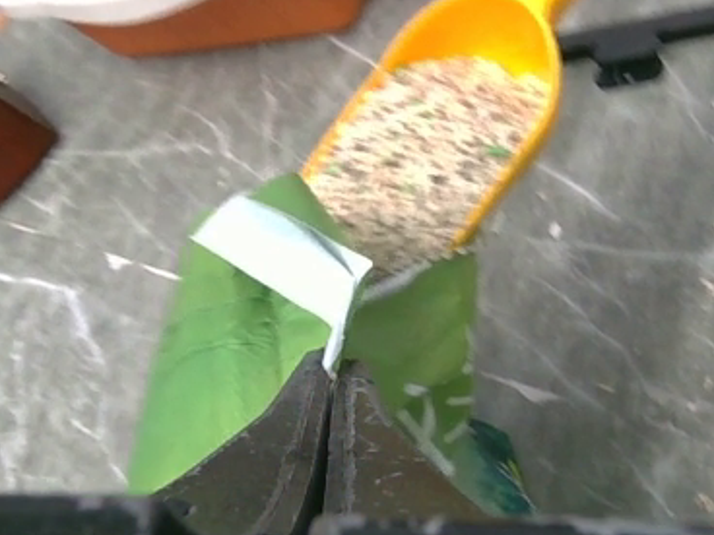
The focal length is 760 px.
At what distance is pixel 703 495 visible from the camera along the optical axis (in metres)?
0.316

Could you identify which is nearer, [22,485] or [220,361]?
[220,361]

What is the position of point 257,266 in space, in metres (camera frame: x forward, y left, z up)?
(0.166, 0.022, 0.000)

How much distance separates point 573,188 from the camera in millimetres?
402

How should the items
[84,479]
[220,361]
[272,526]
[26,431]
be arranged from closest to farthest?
[272,526] → [220,361] → [84,479] → [26,431]

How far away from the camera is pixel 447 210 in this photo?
0.737ft

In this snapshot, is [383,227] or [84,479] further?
[84,479]

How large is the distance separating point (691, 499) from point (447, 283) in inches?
8.16

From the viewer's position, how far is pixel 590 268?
0.380m

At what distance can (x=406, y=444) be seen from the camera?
0.320 ft

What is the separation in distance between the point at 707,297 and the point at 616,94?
12.9 centimetres

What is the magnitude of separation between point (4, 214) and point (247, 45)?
231 millimetres

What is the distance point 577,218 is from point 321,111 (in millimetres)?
191

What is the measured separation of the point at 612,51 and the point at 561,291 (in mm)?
137

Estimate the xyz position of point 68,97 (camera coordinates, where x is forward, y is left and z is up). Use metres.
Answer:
(0.624, 0.235, 0.139)

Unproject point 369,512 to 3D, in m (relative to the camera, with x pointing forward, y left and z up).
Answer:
(0.076, -0.001, -0.025)

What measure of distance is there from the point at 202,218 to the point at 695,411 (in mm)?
320

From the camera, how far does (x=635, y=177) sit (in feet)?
1.281

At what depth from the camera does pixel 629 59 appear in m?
0.403

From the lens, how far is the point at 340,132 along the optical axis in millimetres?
247

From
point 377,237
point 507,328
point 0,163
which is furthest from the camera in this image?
point 0,163

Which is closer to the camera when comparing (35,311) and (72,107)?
(35,311)

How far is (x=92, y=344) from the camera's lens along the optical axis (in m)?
0.498
